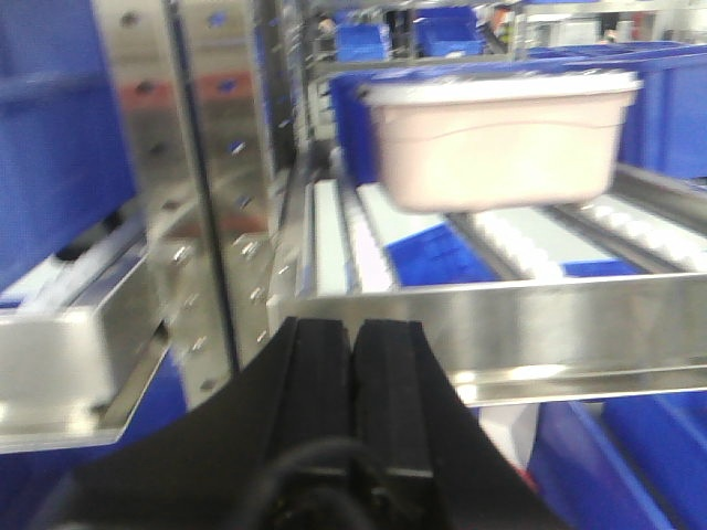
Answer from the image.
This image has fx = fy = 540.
> Determine whether the white bin @ (497, 137) or the shelf rail @ (574, 320) is closer to the camera.
The shelf rail
> I need the width of the white bin @ (497, 137).
15.8 cm
> How long is it, the white bin @ (497, 137)?
29.8 cm
